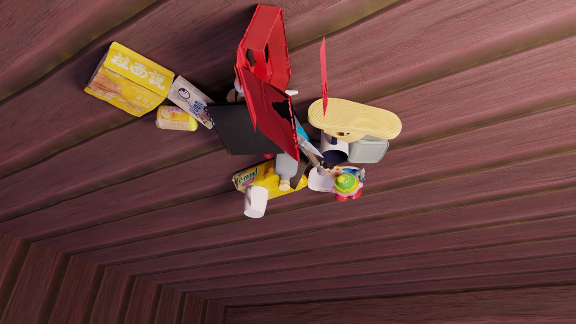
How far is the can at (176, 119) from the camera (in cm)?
115.9
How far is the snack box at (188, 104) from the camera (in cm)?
109.3
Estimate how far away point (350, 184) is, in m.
1.33
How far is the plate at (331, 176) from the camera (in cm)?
144.7
